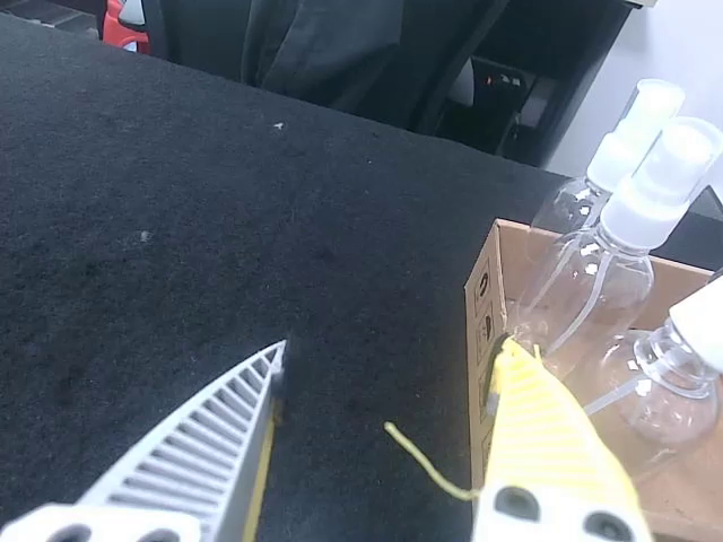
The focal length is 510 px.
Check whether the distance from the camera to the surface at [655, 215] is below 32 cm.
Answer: Yes
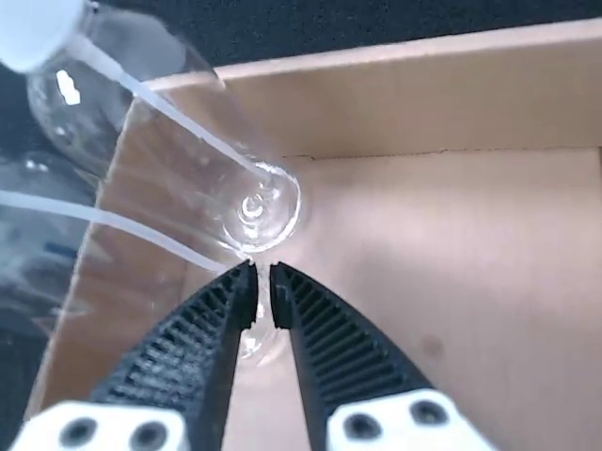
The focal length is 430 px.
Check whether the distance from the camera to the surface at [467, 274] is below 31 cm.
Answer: Yes
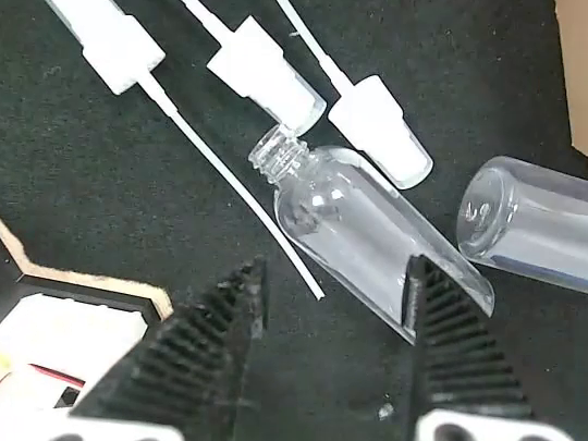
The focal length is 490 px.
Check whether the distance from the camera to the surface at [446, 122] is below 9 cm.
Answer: No
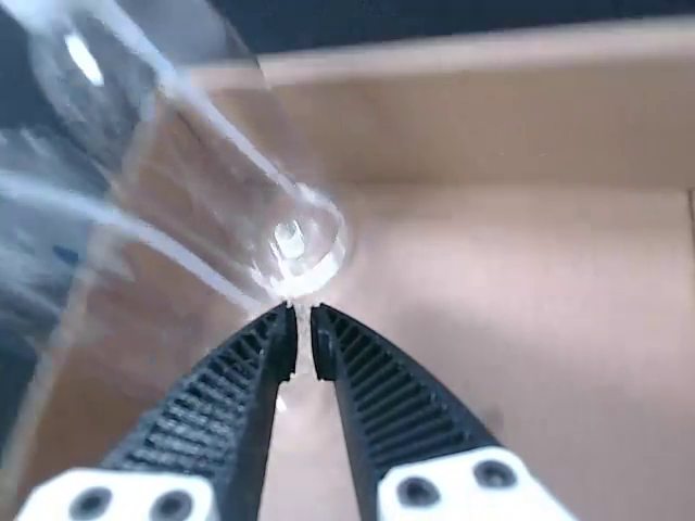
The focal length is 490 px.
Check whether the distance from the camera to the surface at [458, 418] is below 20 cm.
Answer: Yes
